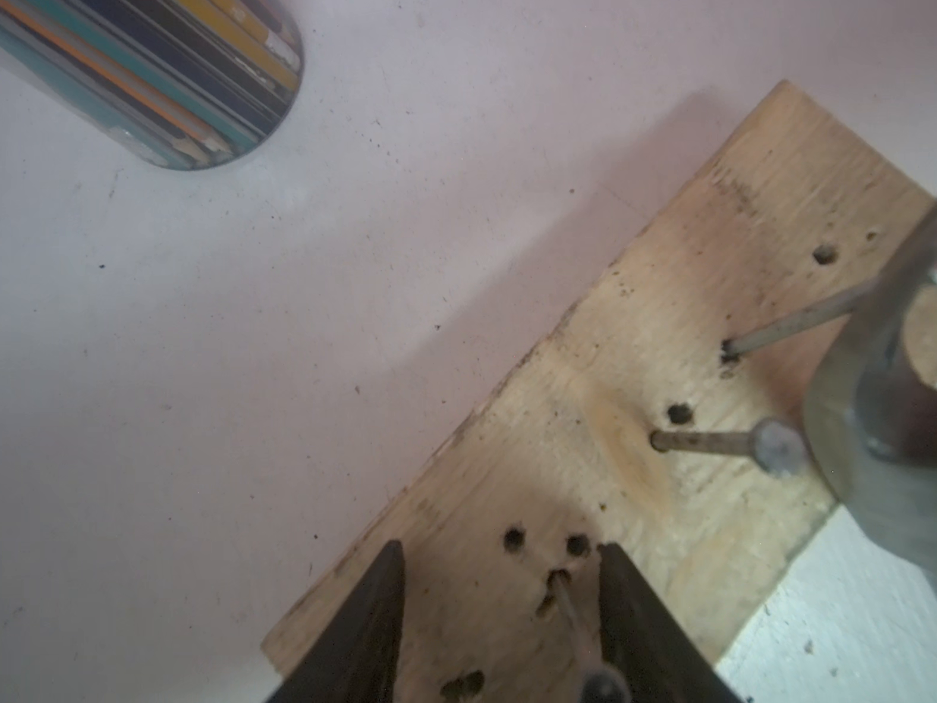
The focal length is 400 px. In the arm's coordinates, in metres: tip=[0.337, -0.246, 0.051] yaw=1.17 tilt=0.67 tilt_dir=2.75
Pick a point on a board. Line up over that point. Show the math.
Board: at (550, 466)
Where the gripper would land: (499, 555)
Error right in the picture ≈ 0.014 m
Error up in the picture ≈ 0.021 m
Picture right, in the arm's axes = (cos(yaw), sin(yaw)) = (cos(1.17), sin(1.17)) = (0.390, 0.921)
Picture up, in the arm's axes = (-sin(yaw), cos(yaw)) = (-0.921, 0.390)
Move = error right × picture right + error up × picture up = 0.014 × (0.390, 0.921) + 0.021 × (-0.921, 0.390) = (-0.014, 0.021) m
Target = tip + move = (0.337, -0.246) + (-0.014, 0.021) = (0.323, -0.225) m
Length of the move = √((-0.014)² + 0.021²) = 0.025 m
Lined up before the move (within 0.02 m)? 0.025 ≥ 0.02, so no
